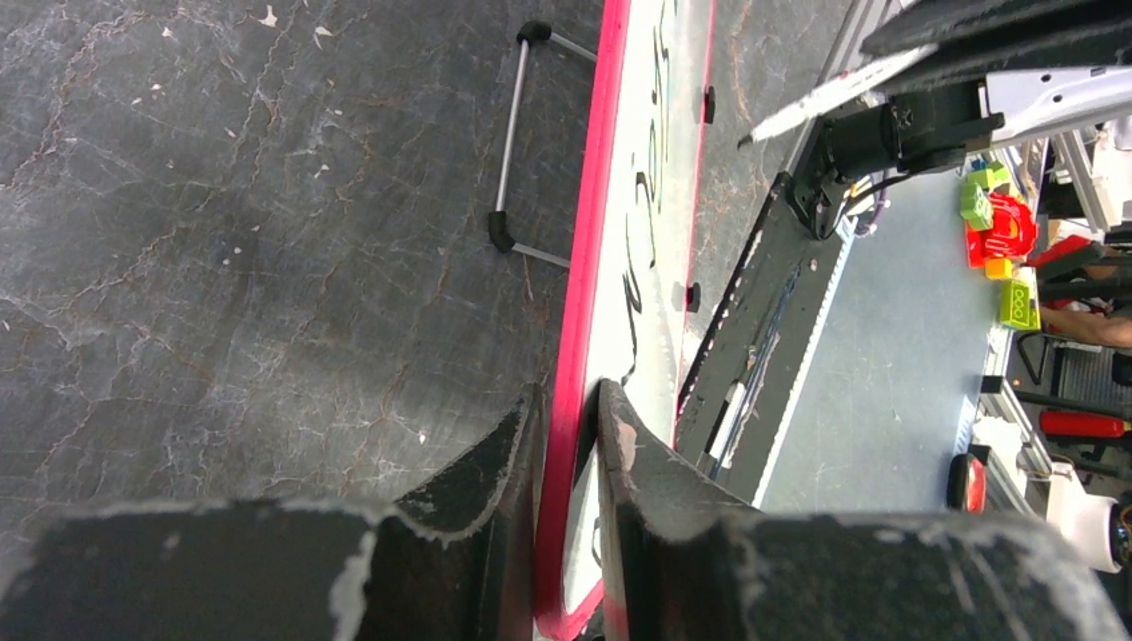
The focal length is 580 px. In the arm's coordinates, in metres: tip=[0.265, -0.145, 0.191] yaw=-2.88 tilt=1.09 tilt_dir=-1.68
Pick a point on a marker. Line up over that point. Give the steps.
Marker: at (830, 94)
Going straight down, the gripper lands at: (369, 386)
Error right in the picture ≈ 0.124 m
Error up in the picture ≈ 0.115 m
Picture right, in the arm's axes = (cos(yaw), sin(yaw)) = (cos(-2.88), sin(-2.88)) = (-0.966, -0.259)
Picture up, in the arm's axes = (-sin(yaw), cos(yaw)) = (0.259, -0.966)
Move = error right * picture right + error up * picture up = 0.124 * (-0.966, -0.259) + 0.115 * (0.259, -0.966) = (-0.090, -0.143) m
Target = tip + move = (0.265, -0.145) + (-0.090, -0.143) = (0.175, -0.288) m
Length of the move = sqrt((-0.090)^2 + (-0.143)^2) = 0.169 m
Lined up before moving (within 0.02 m)? 0.169 >= 0.02, so no
